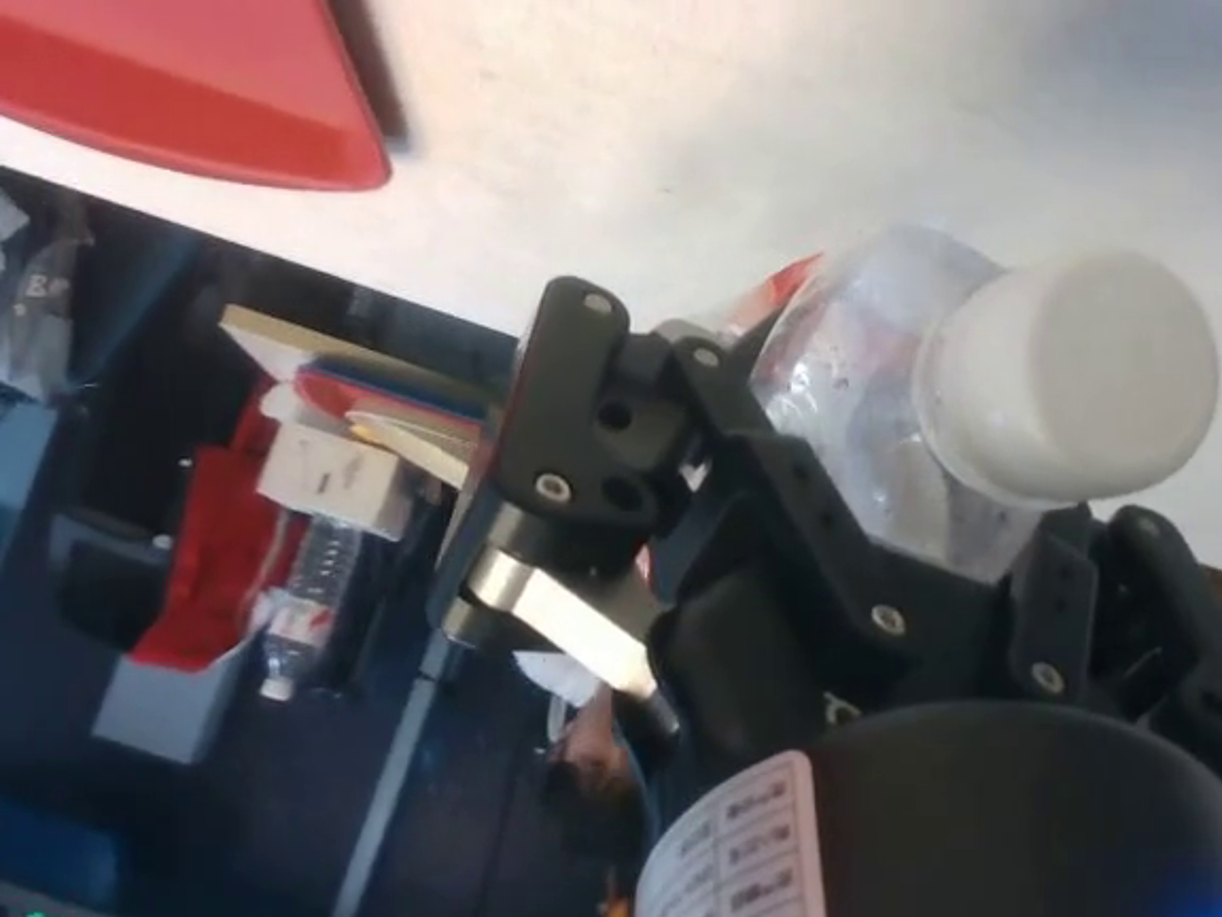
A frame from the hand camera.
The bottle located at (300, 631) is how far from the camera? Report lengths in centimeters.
158.5 cm
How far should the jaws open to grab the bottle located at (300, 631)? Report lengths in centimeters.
6.6 cm
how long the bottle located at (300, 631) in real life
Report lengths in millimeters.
224 mm
